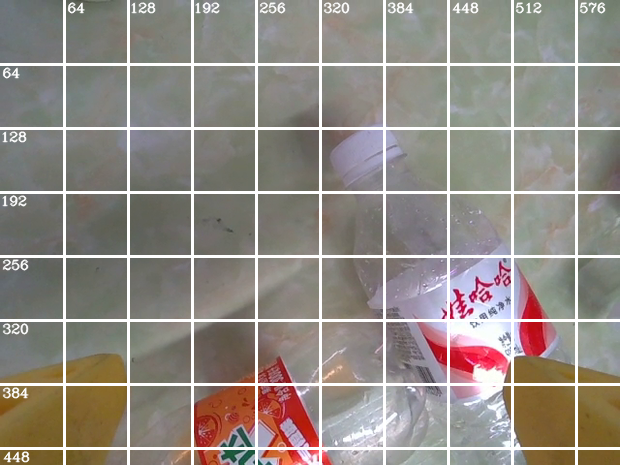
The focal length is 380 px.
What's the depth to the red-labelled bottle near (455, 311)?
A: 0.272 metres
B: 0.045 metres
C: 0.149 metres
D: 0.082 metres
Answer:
C
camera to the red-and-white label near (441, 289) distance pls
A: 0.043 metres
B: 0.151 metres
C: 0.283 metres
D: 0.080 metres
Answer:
B
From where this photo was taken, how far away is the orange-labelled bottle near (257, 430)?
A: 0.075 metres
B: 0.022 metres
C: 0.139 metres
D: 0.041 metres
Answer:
C
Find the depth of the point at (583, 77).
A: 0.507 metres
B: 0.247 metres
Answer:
B
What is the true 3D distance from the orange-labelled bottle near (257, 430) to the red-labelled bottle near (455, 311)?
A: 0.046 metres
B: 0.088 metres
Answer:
B
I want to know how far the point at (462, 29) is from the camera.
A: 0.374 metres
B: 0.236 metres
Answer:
B
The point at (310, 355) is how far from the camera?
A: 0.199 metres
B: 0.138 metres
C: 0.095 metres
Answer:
A
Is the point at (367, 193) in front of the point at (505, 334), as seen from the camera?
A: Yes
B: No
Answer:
B
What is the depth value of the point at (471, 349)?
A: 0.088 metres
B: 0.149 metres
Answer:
B
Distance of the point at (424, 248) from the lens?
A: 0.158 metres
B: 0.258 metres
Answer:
A
